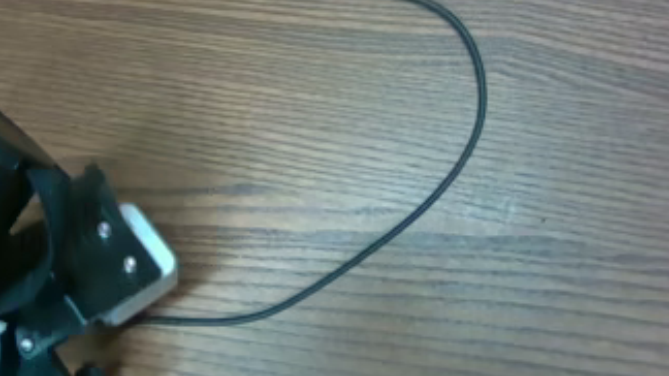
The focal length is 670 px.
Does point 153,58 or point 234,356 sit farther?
point 153,58

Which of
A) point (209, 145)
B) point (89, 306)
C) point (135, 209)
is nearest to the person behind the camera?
point (89, 306)

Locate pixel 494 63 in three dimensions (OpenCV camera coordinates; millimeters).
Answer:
(84, -67, 382)

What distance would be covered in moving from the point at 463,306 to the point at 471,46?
0.462 ft

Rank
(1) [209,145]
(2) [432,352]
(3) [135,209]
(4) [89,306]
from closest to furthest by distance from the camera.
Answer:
1. (4) [89,306]
2. (3) [135,209]
3. (2) [432,352]
4. (1) [209,145]

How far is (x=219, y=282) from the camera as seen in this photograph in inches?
14.85

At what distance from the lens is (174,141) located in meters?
0.39

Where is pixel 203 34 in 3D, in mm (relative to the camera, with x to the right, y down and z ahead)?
(-78, -91, 397)

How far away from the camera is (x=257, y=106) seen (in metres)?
0.39

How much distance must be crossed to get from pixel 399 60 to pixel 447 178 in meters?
0.07

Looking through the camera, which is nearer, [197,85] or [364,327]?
[364,327]

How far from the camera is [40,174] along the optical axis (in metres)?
0.21

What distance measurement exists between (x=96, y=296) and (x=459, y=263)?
0.629 feet

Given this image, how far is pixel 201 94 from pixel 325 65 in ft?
0.24

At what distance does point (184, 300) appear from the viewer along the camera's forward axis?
1.238 feet

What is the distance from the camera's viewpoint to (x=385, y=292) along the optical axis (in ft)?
1.21

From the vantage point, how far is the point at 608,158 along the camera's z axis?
370 millimetres

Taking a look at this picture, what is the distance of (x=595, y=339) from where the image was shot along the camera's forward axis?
14.12 inches

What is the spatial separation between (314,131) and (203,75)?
7.5 cm

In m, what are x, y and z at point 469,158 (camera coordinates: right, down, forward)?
(0.071, -0.015, 0.376)

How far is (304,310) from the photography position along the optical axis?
372 mm

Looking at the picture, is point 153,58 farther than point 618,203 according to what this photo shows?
Yes

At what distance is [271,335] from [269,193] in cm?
8.1
